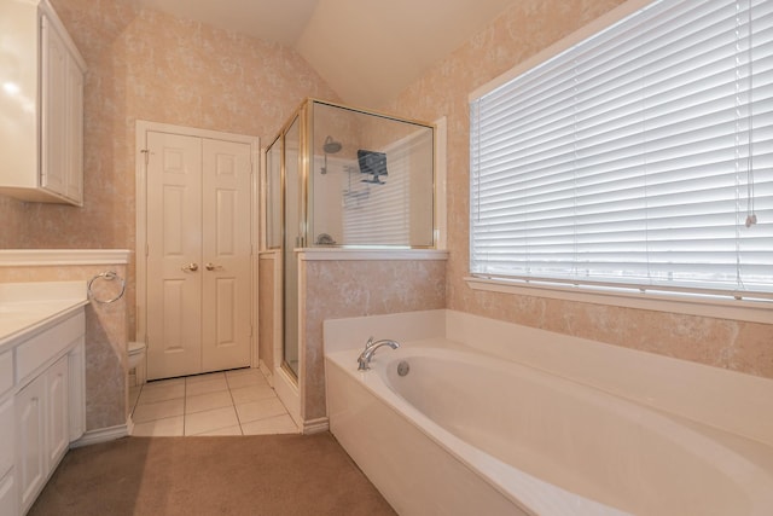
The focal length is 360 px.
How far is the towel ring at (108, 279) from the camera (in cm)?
191.7
